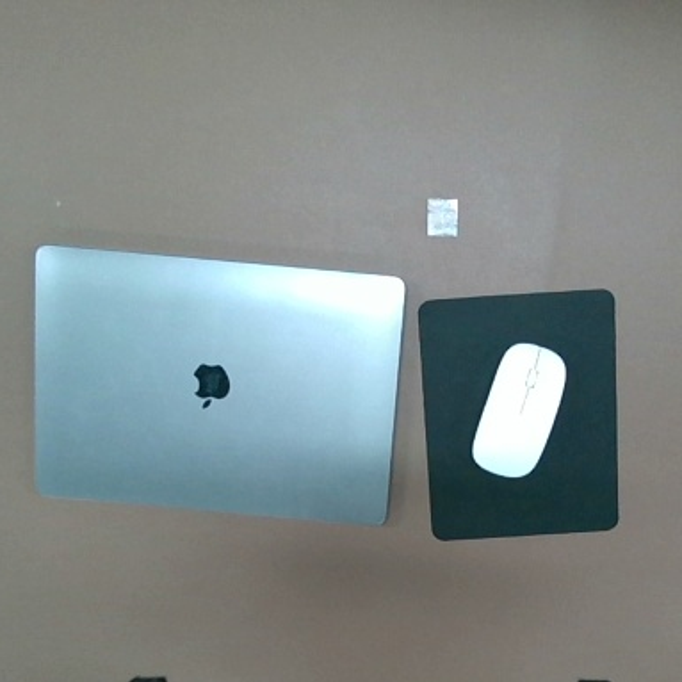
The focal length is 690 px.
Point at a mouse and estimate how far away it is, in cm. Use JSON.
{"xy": [524, 399], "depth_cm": 58.2}
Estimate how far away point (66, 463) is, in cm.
59.4
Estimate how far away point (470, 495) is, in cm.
59.9
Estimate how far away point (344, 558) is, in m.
0.610
